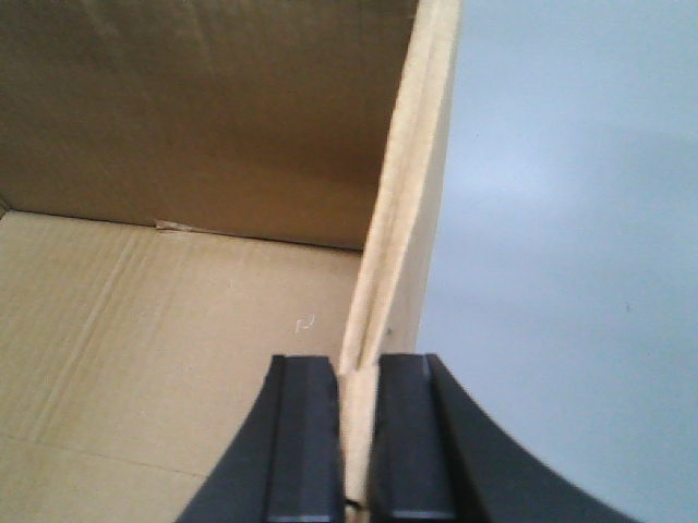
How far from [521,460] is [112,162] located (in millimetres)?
290

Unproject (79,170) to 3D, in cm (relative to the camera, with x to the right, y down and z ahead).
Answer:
(-15.8, -4.3, 31.9)

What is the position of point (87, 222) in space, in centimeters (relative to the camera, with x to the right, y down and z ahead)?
(-17.7, -1.4, 36.9)

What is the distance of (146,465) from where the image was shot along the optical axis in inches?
11.53

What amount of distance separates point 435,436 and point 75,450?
11.19 inches

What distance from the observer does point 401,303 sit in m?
0.13

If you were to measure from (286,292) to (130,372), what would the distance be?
0.329ft

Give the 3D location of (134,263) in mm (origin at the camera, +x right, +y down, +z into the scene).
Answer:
(-140, 13, 356)

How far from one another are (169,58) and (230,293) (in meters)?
0.15

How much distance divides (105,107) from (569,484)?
265 mm

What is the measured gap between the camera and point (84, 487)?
0.29 m

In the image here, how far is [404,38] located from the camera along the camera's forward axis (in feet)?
0.70

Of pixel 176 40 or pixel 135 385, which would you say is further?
pixel 135 385

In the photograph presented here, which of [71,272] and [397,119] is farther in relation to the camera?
[71,272]

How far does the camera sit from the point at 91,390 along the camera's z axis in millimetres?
312

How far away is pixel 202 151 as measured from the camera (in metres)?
0.29

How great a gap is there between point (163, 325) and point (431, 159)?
0.25 m

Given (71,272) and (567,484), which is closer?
(567,484)

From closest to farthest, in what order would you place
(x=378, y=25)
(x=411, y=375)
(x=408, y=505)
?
(x=408, y=505)
(x=411, y=375)
(x=378, y=25)

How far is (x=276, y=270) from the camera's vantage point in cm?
34.3

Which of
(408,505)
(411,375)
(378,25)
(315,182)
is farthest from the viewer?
(315,182)

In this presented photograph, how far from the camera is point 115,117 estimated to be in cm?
27.4

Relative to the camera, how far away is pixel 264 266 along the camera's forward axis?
0.34 metres
